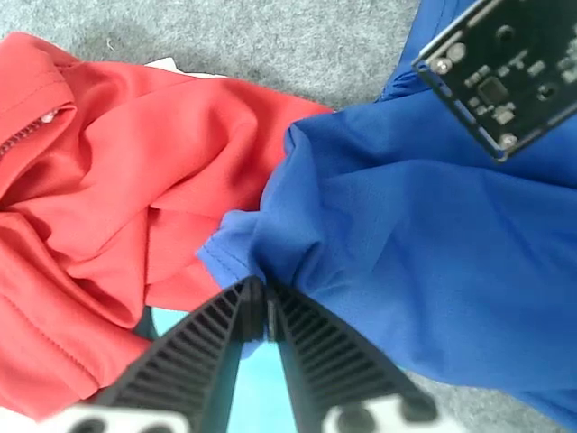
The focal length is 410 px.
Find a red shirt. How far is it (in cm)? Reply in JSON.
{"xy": [116, 181], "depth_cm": 15.9}
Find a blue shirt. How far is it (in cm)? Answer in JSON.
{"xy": [406, 234], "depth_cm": 16.5}
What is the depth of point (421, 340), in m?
0.16
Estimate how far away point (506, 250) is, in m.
0.16
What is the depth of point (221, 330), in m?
0.10
